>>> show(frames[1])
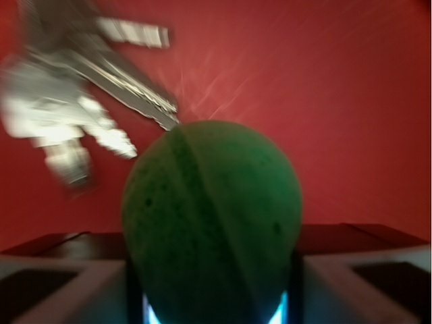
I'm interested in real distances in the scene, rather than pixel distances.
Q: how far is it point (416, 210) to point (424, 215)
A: 1.4 cm.
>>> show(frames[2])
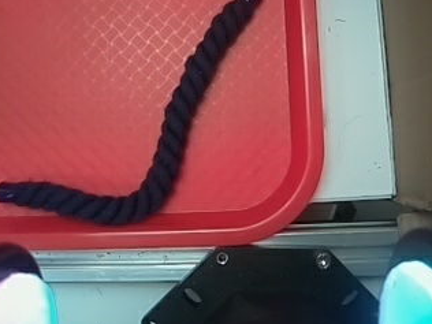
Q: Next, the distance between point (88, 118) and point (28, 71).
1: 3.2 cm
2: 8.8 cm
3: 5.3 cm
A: 3
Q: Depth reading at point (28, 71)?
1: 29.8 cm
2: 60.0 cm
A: 1
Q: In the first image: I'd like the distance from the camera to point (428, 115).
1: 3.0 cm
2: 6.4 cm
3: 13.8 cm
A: 3
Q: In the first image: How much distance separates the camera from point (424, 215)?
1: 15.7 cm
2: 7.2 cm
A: 1
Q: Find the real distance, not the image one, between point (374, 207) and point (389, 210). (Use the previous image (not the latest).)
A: 1.5 cm.
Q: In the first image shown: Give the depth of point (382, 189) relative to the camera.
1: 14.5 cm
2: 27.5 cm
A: 1
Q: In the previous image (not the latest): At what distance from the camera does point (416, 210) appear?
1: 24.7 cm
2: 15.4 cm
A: 2
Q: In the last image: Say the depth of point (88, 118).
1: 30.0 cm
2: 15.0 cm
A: 1
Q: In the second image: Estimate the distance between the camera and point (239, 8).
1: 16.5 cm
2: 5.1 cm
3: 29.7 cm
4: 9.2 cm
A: 3
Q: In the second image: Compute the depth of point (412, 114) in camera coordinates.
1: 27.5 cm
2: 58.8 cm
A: 1
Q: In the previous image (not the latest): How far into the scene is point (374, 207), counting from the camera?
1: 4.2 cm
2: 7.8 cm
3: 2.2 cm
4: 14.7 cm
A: 4
